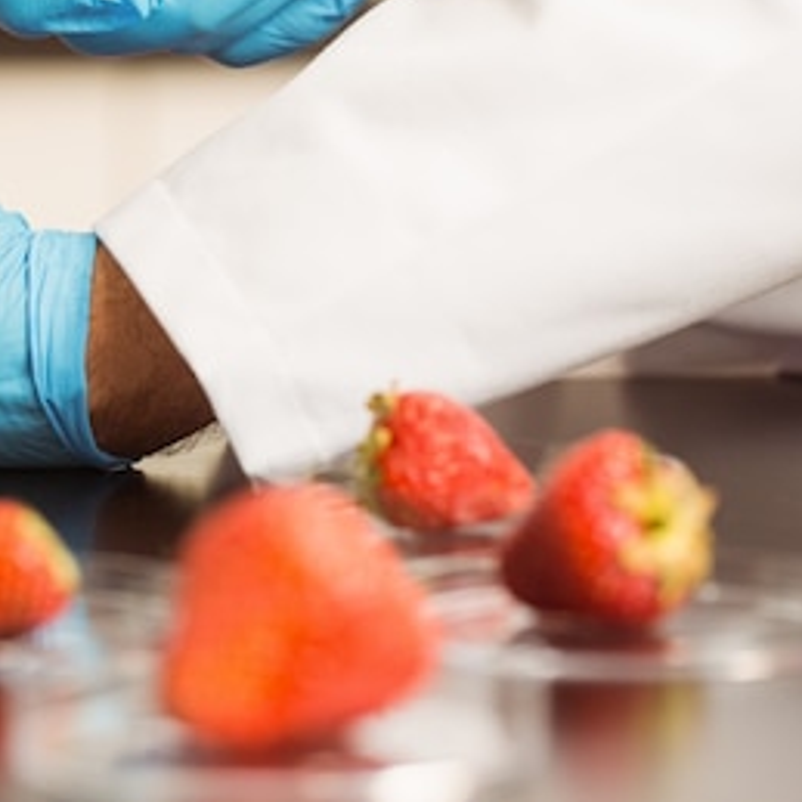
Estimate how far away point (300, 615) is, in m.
0.595
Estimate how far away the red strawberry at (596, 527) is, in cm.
65.9
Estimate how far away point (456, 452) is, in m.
0.741
